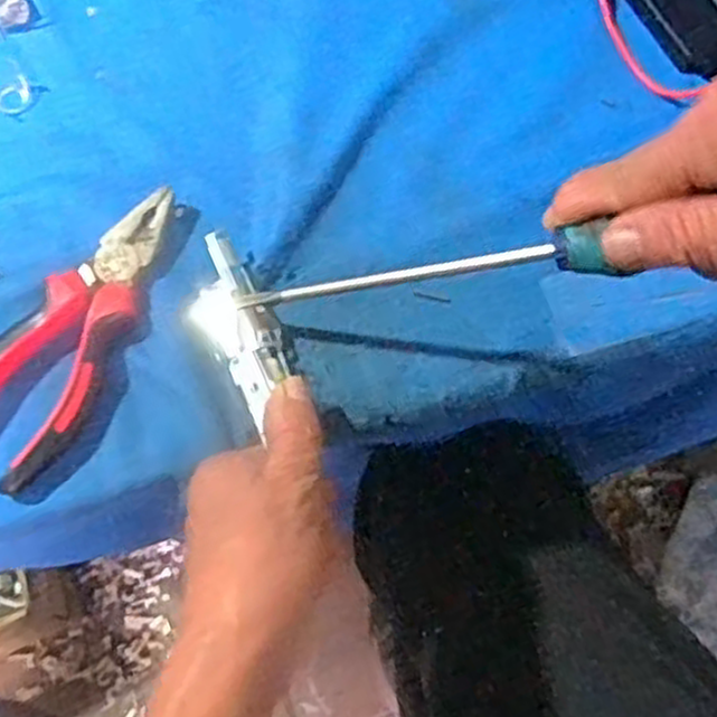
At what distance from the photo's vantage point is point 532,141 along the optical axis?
17.63 inches

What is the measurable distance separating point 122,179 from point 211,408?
134mm

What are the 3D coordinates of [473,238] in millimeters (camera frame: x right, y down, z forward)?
(55, -59, 424)

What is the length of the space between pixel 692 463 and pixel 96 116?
0.820 m

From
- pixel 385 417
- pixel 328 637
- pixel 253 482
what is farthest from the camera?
pixel 328 637

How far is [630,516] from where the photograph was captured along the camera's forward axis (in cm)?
101.3

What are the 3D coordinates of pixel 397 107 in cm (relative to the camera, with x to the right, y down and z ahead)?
(2.0, -13.2, 45.0)

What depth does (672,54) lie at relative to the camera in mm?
470

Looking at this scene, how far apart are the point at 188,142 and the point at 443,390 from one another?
184mm

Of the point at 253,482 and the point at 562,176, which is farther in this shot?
the point at 562,176

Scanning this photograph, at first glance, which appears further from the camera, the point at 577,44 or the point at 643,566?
the point at 643,566

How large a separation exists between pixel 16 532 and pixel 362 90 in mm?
281

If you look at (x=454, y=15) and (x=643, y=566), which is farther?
(x=643, y=566)

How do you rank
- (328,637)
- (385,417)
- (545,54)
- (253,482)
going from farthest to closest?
(328,637)
(545,54)
(385,417)
(253,482)

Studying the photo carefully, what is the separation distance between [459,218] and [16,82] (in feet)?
0.804

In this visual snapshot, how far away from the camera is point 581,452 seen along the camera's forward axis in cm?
102.3

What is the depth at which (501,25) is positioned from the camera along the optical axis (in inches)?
18.52

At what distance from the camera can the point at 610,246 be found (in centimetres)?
30.7

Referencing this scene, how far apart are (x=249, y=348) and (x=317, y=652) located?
26.09 inches

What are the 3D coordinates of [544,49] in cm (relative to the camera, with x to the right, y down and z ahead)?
(9.8, -16.7, 46.7)

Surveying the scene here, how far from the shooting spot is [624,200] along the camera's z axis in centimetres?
30.1

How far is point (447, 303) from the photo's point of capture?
41.5 cm

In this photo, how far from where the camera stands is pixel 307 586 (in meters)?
0.326
